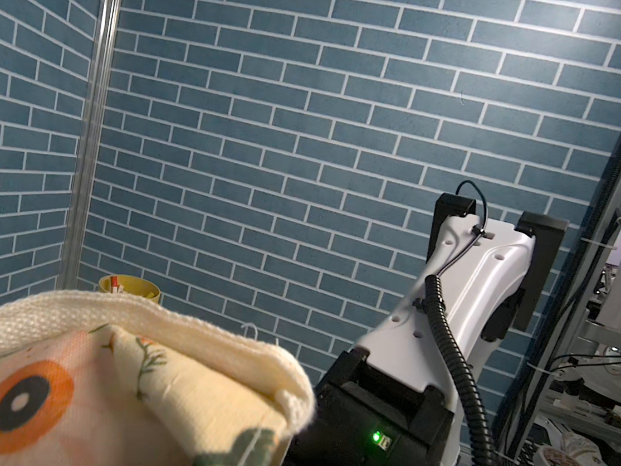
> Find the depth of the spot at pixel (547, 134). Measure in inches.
31.2 inches
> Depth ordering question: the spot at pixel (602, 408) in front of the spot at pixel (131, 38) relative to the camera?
Nope
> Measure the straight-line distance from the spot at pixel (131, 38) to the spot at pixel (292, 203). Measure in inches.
19.9 inches
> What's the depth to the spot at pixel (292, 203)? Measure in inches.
32.1 inches
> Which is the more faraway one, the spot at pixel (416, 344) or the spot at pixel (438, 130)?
The spot at pixel (438, 130)
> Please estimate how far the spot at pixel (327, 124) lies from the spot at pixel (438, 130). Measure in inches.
8.1 inches
